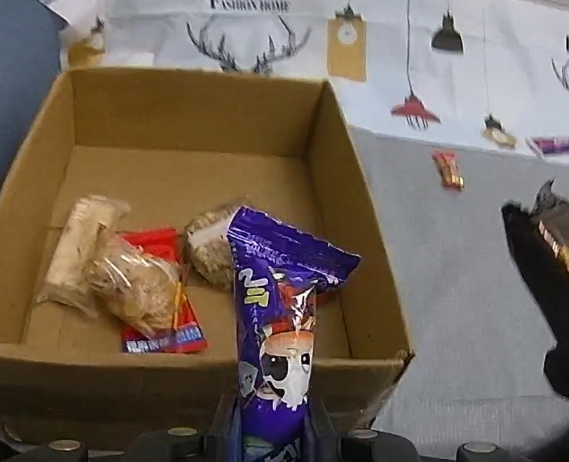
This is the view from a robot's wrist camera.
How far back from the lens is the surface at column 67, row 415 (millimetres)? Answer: about 320 millimetres
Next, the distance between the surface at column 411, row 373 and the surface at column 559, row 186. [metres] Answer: about 0.424 metres
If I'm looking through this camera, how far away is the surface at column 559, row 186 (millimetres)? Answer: about 705 millimetres
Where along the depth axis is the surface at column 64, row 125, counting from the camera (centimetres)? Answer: about 50.7 centimetres
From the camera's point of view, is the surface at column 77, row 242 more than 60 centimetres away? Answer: no
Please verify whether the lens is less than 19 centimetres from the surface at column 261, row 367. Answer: yes
